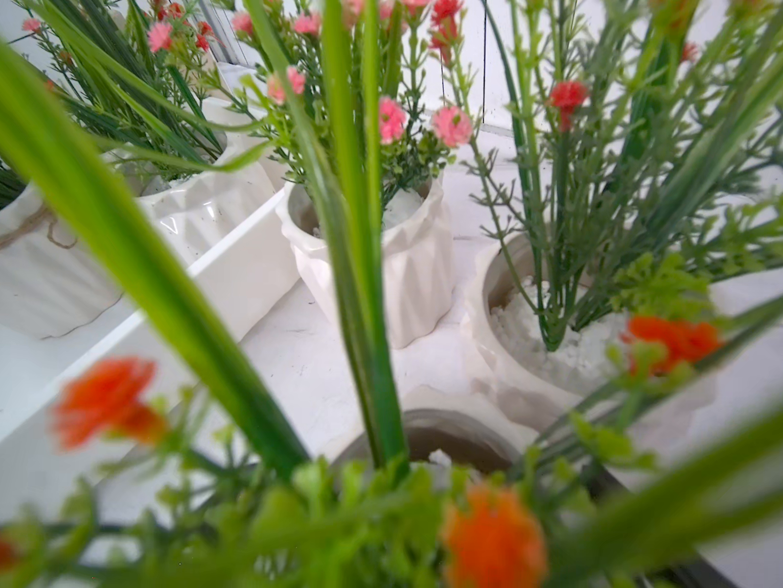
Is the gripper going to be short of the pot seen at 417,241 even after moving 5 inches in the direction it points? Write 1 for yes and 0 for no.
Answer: 0
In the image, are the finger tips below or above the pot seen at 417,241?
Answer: below
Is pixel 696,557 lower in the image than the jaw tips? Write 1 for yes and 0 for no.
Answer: 1
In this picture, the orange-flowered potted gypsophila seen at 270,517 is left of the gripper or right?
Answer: left
